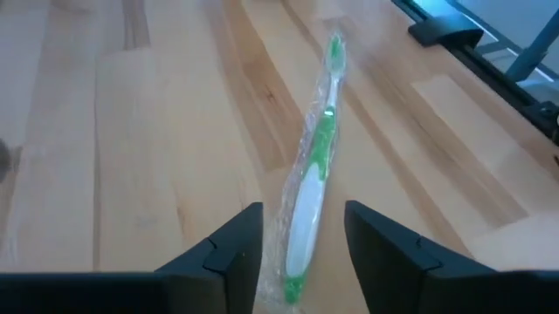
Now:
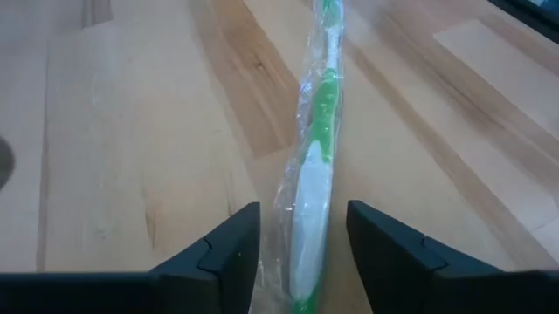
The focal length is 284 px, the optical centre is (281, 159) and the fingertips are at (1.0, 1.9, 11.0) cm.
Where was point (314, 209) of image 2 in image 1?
[308, 214]
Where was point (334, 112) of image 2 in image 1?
[330, 142]
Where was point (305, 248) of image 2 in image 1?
[299, 242]
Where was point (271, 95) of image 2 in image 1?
[279, 122]
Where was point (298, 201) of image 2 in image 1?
[296, 207]
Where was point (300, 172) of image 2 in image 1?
[299, 186]
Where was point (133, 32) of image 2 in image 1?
[167, 58]
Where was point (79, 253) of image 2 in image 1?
[126, 236]
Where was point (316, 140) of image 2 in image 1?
[315, 163]
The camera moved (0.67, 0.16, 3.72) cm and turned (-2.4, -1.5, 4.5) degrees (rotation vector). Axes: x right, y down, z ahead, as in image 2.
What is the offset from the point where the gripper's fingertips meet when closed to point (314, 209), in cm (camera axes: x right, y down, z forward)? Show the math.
Same point in image 1: (308, 214)
Lens distortion: small
Corrected for the turn = (308, 214) rotated by (2.4, 1.5, -4.5) degrees = (319, 199)
Parallax in y = 199 - 209 = -10 px
Pixels from centre = 199 - 159 = 40 px
Depth = (focal length × move down - pixels from centre × move ahead) / parallax = (284 × 0.16 - 40 × 3.72) / (-10) = (45.44 - 148.8) / (-10) = -103.36 / (-10) = 10.3 cm
Right of the camera = (x - centre x) × depth / focal length = (314 - 281) × 10.3 / 284 = 1.2 cm
Down from the camera = (y - centre y) × depth / focal length = (209 - 159) × 10.3 / 284 = 1.8 cm
From the fingertips = (right, down, depth) - fingertips = (1.2, 1.8, 10.3) - (1.0, 1.9, 11.0) = (0.2, -0.1, -0.7) cm
Would closing now pinch that exact spot? yes
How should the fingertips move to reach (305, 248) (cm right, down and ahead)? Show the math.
Same point in image 1: (299, 242)
Lens distortion: small
Corrected for the turn = (299, 242) rotated by (2.4, 1.5, -4.5) degrees = (312, 227)
Parallax in y = 227 - 248 = -21 px
Pixels from centre = 227 - 159 = 68 px
Depth = (focal length × move down - pixels from centre × move ahead) / parallax = (284 × 0.16 - 68 × 3.72) / (-21) = (45.44 - 252.96) / (-21) = -207.52 / (-21) = 9.9 cm
Right of the camera = (x - centre x) × depth / focal length = (305 - 281) × 9.9 / 284 = 0.8 cm
Down from the camera = (y - centre y) × depth / focal length = (248 - 159) × 9.9 / 284 = 3.1 cm
From the fingertips = (right, down, depth) - fingertips = (0.8, 3.1, 9.9) - (1.0, 1.9, 11.0) = (-0.2, 1.2, -1.1) cm
Would closing now pinch that exact spot? yes
